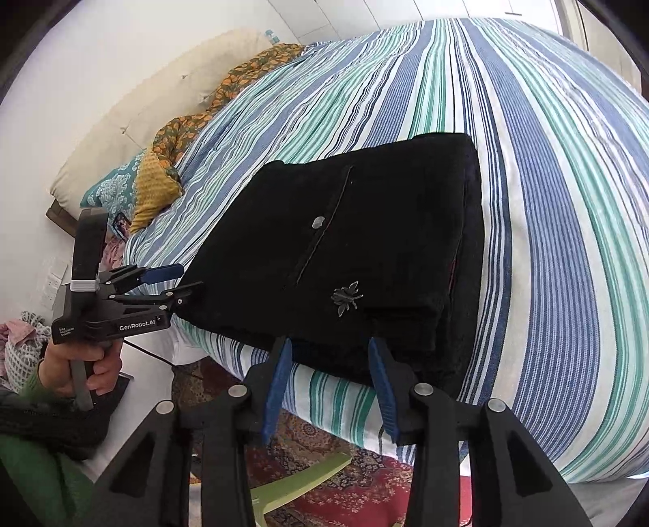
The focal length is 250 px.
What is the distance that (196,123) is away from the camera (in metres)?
0.766

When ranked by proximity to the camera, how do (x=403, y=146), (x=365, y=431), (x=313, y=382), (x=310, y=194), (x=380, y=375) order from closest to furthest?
(x=380, y=375) < (x=365, y=431) < (x=313, y=382) < (x=403, y=146) < (x=310, y=194)

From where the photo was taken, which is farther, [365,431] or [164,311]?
[164,311]

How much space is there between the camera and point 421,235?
0.128m

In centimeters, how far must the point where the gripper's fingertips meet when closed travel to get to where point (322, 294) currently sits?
3.2

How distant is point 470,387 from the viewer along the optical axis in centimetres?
10.9

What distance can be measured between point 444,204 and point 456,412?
114 millimetres

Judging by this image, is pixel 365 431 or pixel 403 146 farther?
pixel 403 146

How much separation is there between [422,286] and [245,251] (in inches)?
6.27

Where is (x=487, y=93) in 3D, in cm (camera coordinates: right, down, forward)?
(21.5, -25.0, 21.4)

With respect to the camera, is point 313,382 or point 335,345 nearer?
point 335,345

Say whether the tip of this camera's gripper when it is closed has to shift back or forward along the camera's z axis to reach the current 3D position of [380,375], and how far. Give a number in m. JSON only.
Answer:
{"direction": "back", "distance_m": 0.043}

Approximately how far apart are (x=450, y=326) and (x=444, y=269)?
28mm

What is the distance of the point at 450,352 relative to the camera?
0.105 metres

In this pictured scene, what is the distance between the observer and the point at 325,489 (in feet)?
1.579

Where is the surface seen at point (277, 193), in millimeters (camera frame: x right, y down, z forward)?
(-52, -87, 243)

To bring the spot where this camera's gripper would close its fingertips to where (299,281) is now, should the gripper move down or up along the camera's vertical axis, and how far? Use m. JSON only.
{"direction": "up", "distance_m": 0.034}

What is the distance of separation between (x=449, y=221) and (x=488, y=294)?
5.0 centimetres

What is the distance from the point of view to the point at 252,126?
22.60 inches

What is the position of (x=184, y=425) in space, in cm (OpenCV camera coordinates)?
(-4.4, 4.5, 5.6)

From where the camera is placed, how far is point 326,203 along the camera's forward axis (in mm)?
184

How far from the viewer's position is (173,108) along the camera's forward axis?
841 millimetres

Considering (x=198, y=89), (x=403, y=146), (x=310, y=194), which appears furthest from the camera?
(x=198, y=89)

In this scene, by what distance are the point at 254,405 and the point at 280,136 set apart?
19.17 inches

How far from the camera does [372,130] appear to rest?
277 millimetres

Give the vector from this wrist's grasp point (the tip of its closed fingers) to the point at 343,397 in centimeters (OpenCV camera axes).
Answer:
(0.8, 3.4, 0.7)

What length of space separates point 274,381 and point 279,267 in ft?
0.355
